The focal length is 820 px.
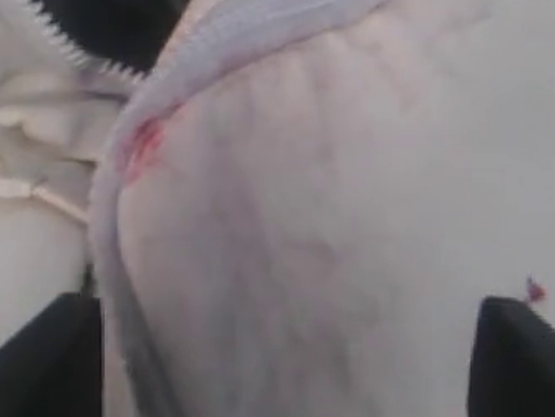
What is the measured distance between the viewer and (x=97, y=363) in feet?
0.38

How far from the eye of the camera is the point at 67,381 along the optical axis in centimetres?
10.0

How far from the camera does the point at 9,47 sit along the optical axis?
0.18 meters

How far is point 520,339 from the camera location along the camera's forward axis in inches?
4.08

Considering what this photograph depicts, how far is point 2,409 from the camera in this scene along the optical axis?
85 millimetres
